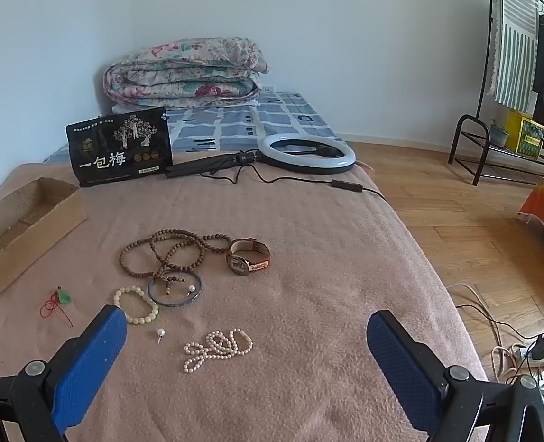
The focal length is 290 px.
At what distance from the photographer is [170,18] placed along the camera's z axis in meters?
1.333

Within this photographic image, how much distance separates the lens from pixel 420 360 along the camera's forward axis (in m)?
0.074

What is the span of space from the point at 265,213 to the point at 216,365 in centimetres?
29.5

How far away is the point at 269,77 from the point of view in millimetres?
1615

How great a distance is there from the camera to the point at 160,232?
438mm

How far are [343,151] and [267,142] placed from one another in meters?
0.204

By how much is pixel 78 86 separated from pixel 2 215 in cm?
81.2

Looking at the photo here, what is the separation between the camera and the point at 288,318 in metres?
0.330

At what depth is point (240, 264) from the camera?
383 millimetres

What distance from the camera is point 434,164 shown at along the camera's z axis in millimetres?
1709

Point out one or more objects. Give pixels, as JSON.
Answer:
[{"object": "pearl strand", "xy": [218, 347]}]

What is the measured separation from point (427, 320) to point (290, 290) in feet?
0.622

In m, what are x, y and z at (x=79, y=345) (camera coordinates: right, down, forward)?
(-0.061, 0.041, 0.073)

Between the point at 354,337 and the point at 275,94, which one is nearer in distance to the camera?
the point at 354,337

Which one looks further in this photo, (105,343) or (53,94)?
(53,94)

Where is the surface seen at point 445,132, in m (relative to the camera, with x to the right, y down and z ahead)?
(1.332, -0.665, 1.860)

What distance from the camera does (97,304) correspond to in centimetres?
31.6

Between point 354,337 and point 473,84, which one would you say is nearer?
point 354,337
